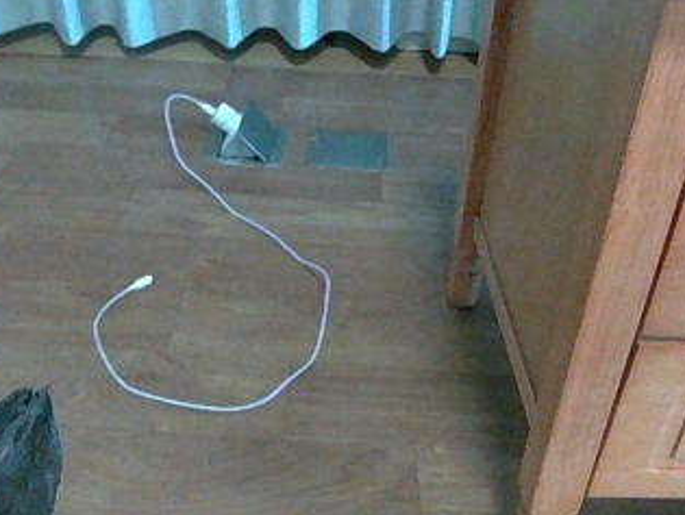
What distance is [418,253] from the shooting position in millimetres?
1091

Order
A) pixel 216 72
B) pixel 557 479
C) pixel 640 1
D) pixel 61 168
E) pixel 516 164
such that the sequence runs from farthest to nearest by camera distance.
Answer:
pixel 216 72 → pixel 61 168 → pixel 516 164 → pixel 557 479 → pixel 640 1

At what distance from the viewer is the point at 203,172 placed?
4.055ft

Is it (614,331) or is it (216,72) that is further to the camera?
(216,72)

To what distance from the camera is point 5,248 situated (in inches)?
41.89

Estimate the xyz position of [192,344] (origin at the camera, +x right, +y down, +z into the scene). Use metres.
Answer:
(-0.162, 0.093, 0.932)

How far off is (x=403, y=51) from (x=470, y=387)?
2.975ft

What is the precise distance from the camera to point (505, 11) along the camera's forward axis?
30.05 inches

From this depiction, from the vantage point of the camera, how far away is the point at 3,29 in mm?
1551

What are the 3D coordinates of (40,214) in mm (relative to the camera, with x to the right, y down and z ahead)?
(-397, -57, 1127)

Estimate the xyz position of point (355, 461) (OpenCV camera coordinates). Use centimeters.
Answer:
(1.2, 18.9, 80.7)

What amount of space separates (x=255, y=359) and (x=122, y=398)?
0.14 m

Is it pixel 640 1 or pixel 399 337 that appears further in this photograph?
pixel 399 337

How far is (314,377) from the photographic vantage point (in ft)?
2.95

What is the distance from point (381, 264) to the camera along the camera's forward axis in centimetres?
106.6

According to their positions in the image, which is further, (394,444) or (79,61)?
(79,61)

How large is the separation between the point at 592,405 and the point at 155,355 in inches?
19.69

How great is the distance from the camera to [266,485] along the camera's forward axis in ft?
2.55

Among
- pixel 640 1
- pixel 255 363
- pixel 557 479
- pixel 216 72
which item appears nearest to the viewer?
pixel 640 1

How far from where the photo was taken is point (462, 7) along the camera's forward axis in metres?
1.55

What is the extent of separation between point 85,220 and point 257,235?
0.746 feet

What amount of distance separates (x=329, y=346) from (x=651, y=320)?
0.46 m

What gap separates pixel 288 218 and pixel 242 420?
36.9 centimetres
